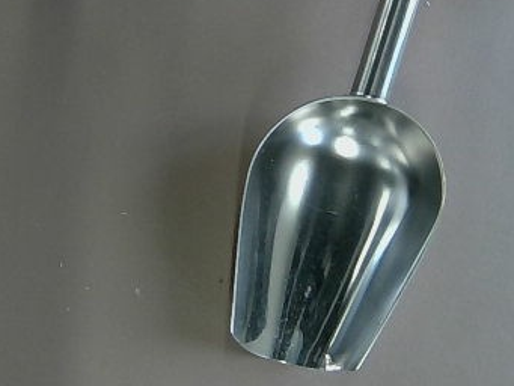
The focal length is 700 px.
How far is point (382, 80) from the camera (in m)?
0.339
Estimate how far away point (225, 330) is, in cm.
37.9
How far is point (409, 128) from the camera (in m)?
0.339
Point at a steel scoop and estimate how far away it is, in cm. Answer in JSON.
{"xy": [336, 235], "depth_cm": 36.0}
